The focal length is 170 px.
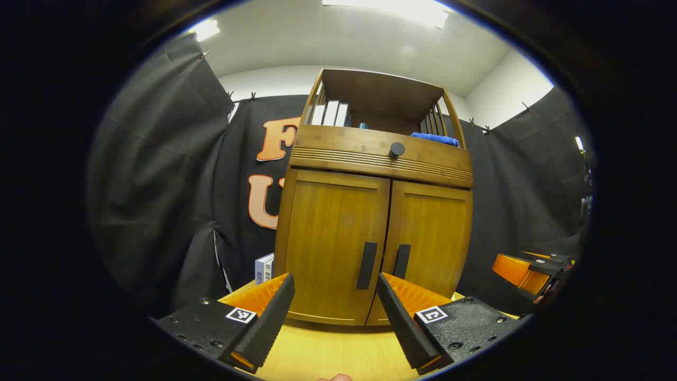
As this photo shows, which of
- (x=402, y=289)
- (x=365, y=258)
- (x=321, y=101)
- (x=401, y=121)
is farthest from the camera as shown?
(x=401, y=121)

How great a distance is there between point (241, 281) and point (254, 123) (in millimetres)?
1217

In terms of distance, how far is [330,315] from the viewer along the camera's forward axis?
36.9cm

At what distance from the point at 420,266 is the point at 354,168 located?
0.363m

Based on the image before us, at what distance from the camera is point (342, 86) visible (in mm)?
692

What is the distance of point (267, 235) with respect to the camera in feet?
2.862

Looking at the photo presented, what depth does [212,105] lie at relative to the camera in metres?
0.713

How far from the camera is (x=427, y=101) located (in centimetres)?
66.4

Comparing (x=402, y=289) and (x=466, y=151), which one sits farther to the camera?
(x=466, y=151)

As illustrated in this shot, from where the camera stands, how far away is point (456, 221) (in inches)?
15.66

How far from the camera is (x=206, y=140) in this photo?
28.84 inches

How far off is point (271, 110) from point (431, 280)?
130.1cm

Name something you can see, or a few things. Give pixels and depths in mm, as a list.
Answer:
- wooden shoe cabinet (378, 159): 435 mm
- round black knob (396, 150): 398 mm
- dark vertical handle (367, 265): 368 mm
- small box (261, 269): 510 mm
- blue cloth (436, 138): 466 mm

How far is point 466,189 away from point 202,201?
1202 mm

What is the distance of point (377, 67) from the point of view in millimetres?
1348

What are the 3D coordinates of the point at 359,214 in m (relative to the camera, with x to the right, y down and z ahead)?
(0.055, 0.059, 0.412)

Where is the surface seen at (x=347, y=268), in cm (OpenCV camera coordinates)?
(2.7, 21.3, 38.9)

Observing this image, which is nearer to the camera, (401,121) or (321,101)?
(321,101)
